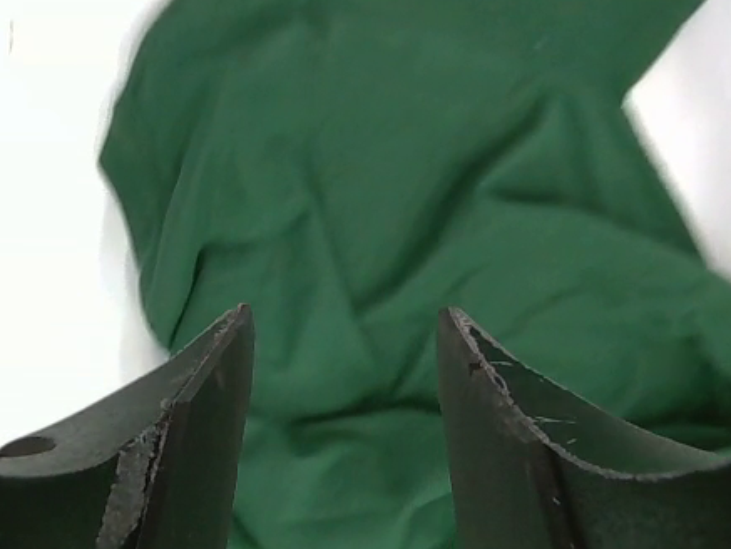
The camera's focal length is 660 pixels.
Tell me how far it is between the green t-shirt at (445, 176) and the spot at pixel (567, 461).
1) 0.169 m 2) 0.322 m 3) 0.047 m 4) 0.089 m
2) 0.322 m

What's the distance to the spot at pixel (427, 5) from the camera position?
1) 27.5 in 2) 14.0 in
2) 14.0 in

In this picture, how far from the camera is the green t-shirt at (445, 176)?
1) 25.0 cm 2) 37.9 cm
2) 37.9 cm

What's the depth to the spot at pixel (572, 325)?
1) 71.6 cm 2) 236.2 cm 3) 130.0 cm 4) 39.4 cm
4) 39.4 cm

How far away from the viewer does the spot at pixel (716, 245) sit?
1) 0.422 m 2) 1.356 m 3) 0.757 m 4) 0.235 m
1) 0.422 m

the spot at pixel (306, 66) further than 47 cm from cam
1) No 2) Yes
1) No

